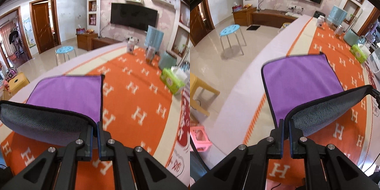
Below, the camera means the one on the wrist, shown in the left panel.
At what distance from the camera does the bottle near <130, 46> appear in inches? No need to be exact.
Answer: From the lens, the bottle near <130, 46> is about 20 in away.
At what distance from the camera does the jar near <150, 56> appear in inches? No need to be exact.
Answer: From the lens, the jar near <150, 56> is about 17 in away.
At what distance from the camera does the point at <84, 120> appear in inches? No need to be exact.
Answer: From the lens, the point at <84, 120> is about 5 in away.
